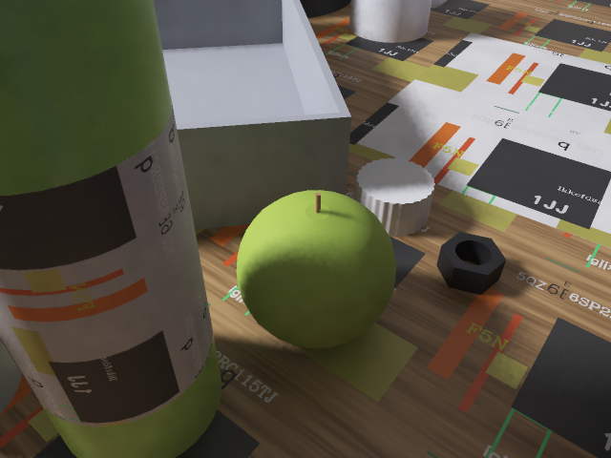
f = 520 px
Looking through the camera, the nut at pixel 474,254 is about 317 mm away.
Of point 490,72 and the cap at pixel 396,194, nearest the camera position is the cap at pixel 396,194.
From the lens, point 81,197 is about 133 mm away.
In camera coordinates, point 248,156 has a depth of 312 mm.
The range from the camera to point 284,126 is 303 mm.
The nearer to the camera, of point 140,347 and point 312,255, is point 140,347.
The photo places point 74,74 at a depth of 116 mm.
